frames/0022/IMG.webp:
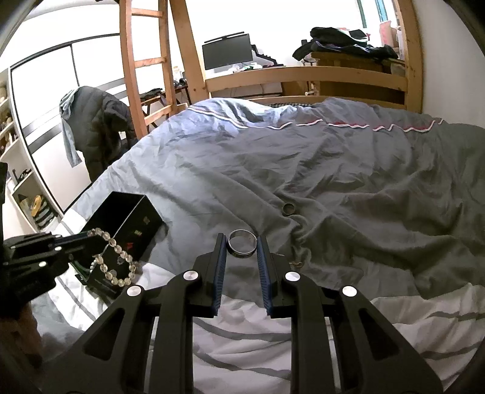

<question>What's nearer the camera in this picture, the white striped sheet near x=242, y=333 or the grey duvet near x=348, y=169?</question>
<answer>The white striped sheet</answer>
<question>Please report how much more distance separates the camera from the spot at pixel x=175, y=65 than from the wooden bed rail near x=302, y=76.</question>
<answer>114.8 cm</answer>
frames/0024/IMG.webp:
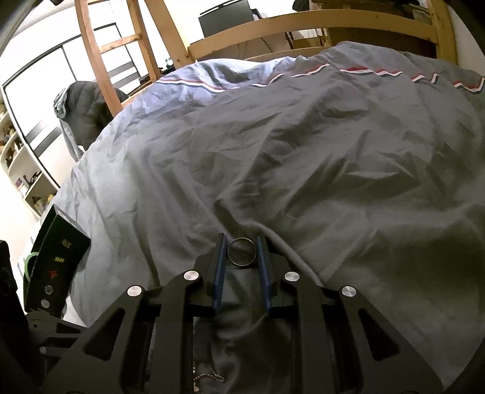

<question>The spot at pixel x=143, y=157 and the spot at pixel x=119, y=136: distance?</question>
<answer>20.4 cm</answer>
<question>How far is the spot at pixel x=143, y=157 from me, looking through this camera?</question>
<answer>23.4 cm</answer>
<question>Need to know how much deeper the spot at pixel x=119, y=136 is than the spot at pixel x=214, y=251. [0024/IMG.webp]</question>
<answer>25.3 cm</answer>
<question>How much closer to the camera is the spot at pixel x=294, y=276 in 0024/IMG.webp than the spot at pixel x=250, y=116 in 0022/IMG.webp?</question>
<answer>51.9 cm</answer>
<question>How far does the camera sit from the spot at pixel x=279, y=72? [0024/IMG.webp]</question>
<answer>33.6 cm</answer>
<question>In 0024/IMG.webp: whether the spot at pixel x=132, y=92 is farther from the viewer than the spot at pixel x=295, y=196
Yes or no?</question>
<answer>Yes</answer>
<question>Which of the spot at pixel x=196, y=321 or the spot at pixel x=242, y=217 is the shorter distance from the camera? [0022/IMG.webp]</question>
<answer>The spot at pixel x=196, y=321</answer>
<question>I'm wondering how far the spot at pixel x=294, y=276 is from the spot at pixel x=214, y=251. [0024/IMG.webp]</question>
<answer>4.5 cm</answer>
